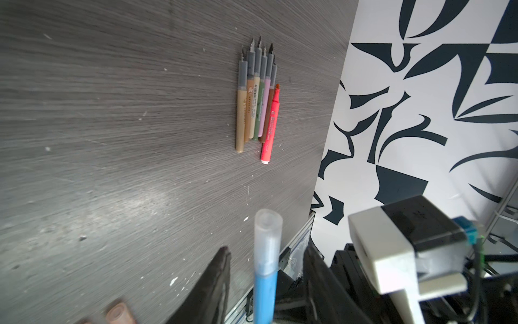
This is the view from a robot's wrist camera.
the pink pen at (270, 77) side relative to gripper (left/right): right
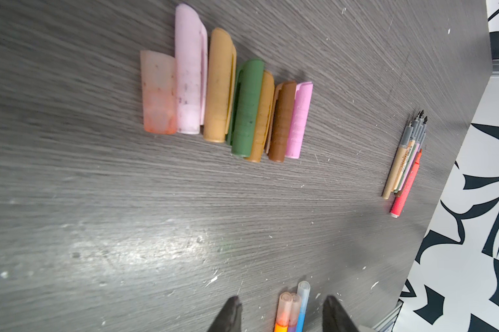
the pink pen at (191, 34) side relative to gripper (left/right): left
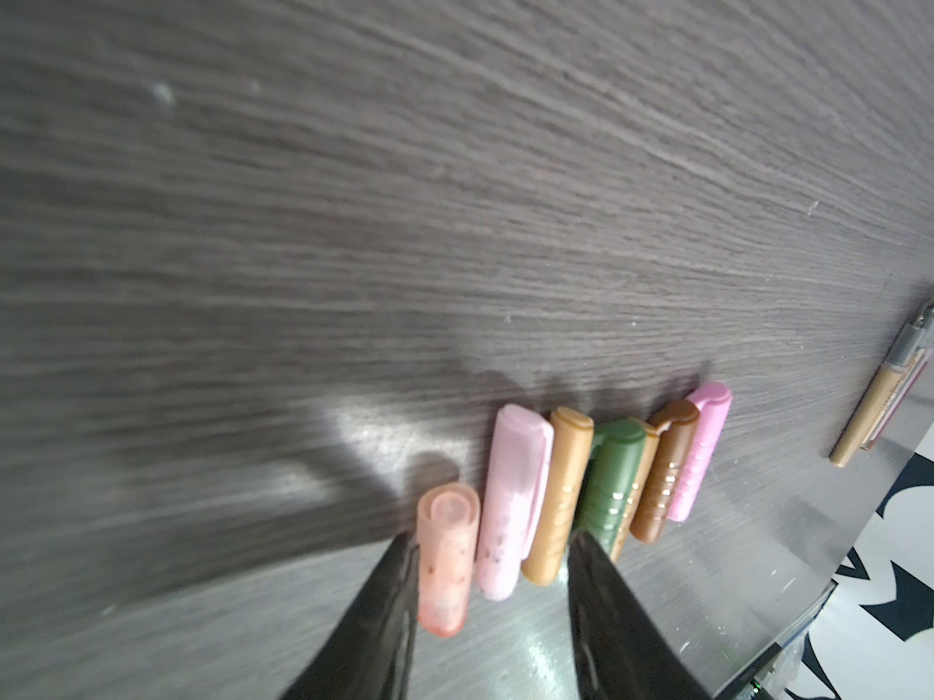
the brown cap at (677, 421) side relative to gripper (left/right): right
